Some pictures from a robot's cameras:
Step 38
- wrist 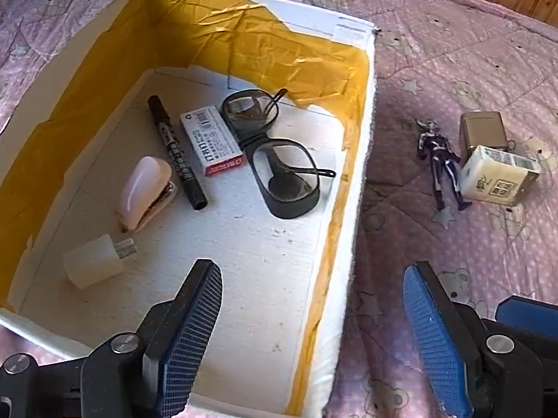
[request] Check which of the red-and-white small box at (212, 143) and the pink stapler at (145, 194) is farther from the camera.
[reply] red-and-white small box
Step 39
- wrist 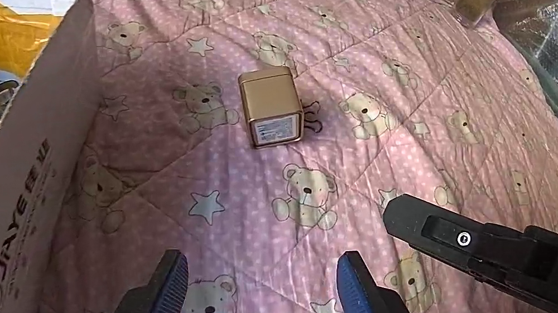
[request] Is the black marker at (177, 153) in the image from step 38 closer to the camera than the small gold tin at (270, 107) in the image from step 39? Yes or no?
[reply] No
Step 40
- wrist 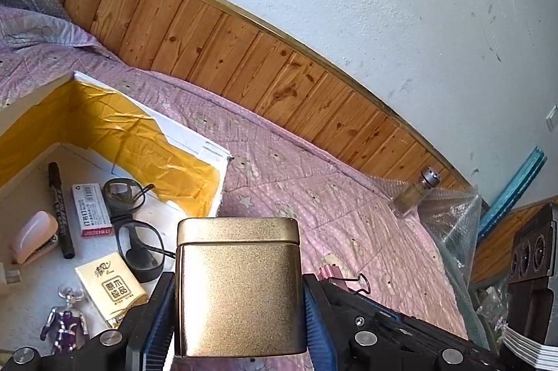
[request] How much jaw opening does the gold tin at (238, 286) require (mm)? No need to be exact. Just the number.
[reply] 44
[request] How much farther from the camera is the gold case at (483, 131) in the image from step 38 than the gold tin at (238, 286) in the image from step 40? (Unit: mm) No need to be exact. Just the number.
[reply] 275
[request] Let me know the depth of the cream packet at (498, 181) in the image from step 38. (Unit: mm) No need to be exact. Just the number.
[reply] 355
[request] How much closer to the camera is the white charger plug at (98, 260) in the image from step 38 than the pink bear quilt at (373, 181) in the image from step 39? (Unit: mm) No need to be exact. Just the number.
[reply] 77
